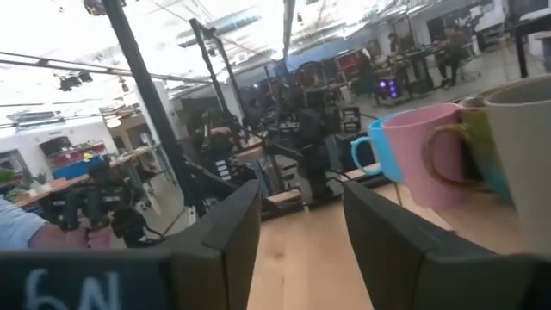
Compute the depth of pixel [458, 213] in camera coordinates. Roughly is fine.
0.3 m
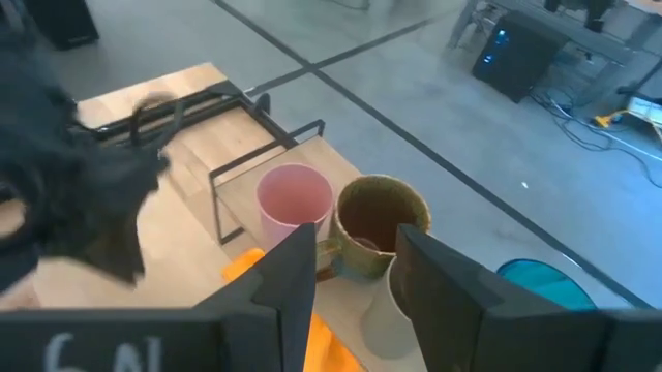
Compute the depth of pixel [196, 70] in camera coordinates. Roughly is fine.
0.9 m
